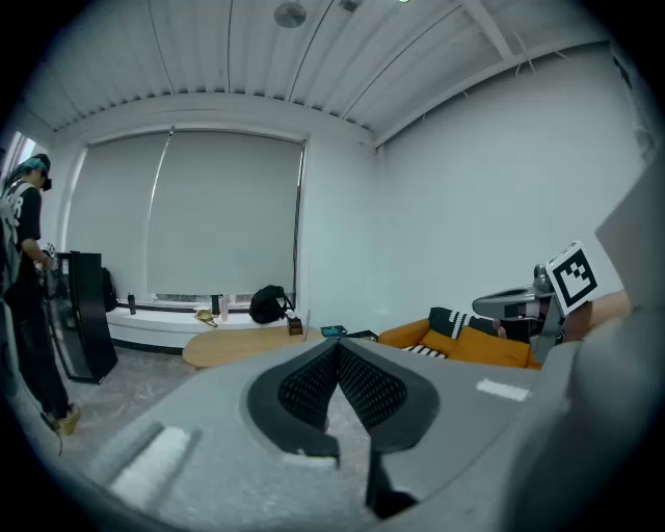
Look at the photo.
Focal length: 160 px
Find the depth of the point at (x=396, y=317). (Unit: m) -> Somewhere near 1.730 meters.
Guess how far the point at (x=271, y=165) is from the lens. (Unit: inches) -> Roughly 62.8 inches.
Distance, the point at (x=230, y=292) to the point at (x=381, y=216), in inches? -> approx 80.2 inches
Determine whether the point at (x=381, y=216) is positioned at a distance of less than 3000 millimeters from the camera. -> Yes
